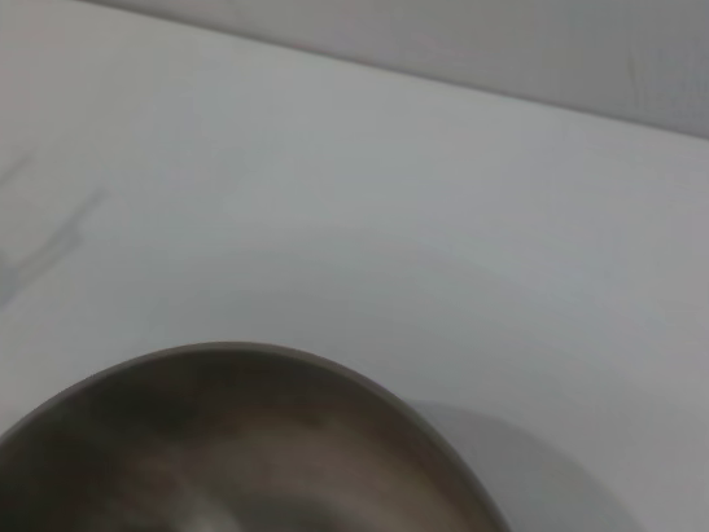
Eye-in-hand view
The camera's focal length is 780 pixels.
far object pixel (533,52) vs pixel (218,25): pixel (218,25)
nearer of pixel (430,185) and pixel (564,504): pixel (564,504)
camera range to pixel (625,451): 31.6 centimetres
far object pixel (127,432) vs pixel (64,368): pixel (64,368)
